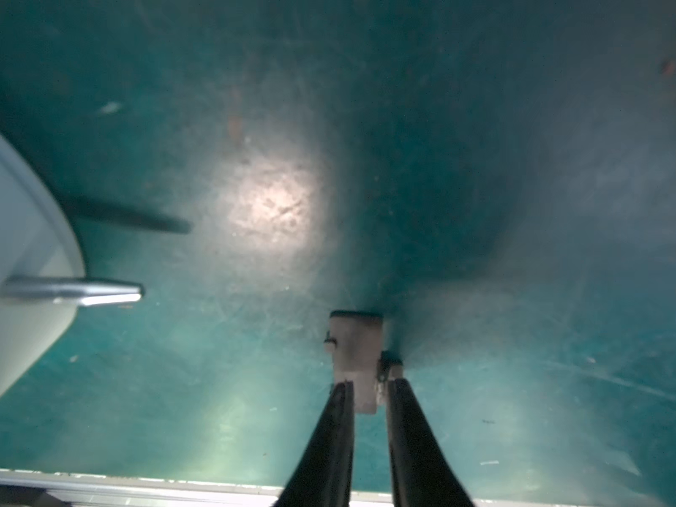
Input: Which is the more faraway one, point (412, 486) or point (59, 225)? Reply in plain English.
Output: It would be point (59, 225).
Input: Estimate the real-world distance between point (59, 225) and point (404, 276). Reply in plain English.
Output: I'd say 3.5 inches.
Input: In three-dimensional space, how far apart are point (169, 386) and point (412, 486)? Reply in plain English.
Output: About 4.5 inches apart.
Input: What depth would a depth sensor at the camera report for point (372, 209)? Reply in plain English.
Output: Its depth is about 2.7 inches.
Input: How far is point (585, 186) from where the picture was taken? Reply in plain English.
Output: The camera is 2.3 inches from point (585, 186).
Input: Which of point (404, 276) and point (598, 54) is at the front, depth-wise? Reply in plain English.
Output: Point (598, 54) is in front.
